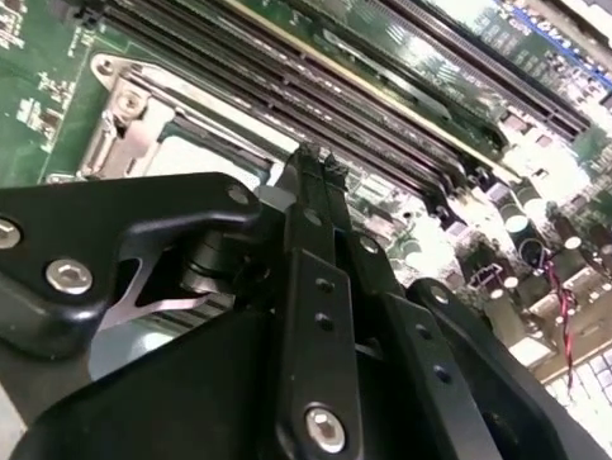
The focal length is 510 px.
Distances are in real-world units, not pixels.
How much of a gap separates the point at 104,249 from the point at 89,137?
11.8 cm

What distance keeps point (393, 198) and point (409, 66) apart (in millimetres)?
54

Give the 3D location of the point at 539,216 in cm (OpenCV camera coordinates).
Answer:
(9.3, -0.6, 20.7)

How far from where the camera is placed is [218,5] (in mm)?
148

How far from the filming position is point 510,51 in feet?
0.536

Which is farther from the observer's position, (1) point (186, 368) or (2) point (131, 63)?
(2) point (131, 63)

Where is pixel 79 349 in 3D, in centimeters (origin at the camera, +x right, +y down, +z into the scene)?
(-3.3, 1.7, 7.1)

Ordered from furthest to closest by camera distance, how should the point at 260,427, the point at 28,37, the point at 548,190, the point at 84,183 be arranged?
the point at 548,190 → the point at 28,37 → the point at 84,183 → the point at 260,427

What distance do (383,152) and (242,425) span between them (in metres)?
0.136

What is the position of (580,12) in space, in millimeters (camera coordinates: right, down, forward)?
(48, -38, 89)

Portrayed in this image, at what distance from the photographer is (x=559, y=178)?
0.642 feet

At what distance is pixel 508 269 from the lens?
215 mm

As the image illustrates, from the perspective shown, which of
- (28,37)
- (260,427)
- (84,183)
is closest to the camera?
(260,427)

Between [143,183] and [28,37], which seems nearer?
[143,183]

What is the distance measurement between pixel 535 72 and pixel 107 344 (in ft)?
0.682

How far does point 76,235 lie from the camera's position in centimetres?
7.7

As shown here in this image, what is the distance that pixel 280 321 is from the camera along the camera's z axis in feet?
0.266

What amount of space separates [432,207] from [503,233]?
0.044 metres

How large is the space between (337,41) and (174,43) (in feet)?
0.171

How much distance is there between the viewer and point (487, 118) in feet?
0.585

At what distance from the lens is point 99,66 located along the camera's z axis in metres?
0.162

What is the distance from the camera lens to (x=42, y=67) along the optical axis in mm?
162

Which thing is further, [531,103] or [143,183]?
[531,103]
